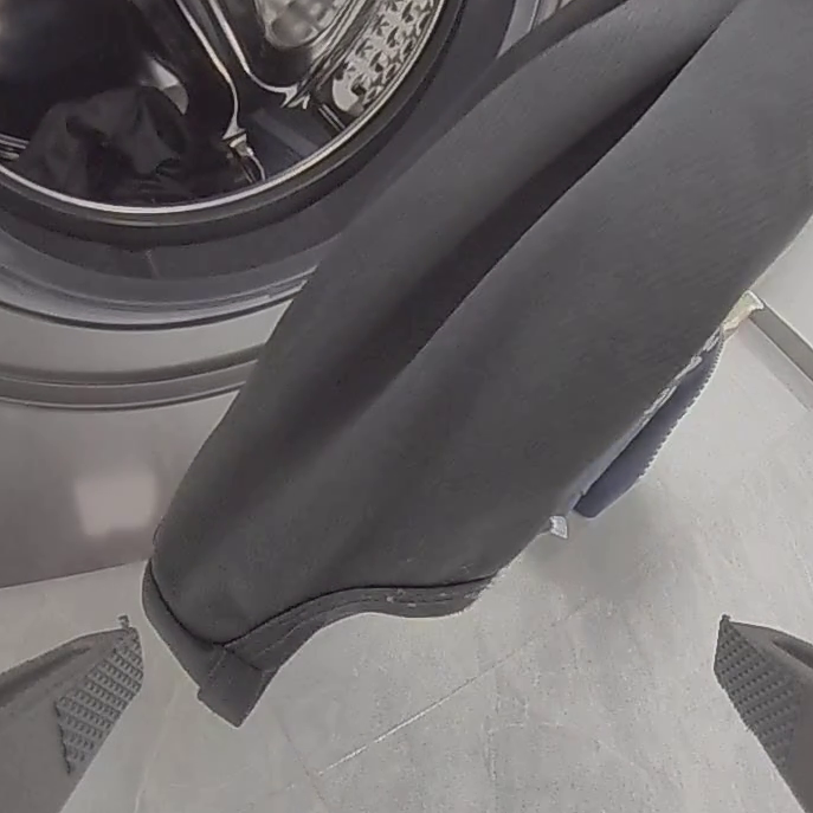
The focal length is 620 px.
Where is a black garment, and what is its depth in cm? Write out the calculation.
Position in the image: (483, 336)
Edge pixels: (412, 163), (663, 392)
Size in the image = √((663 - 412)² + (392 - 163)²) = 340 px
Real size ≈ 7.1 cm
Distance from the camera = focal length × real size / size in the image = 620 × 7.1 / 340 = 12.9 cm
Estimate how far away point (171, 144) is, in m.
0.406
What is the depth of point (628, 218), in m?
0.113
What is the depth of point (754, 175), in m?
0.111
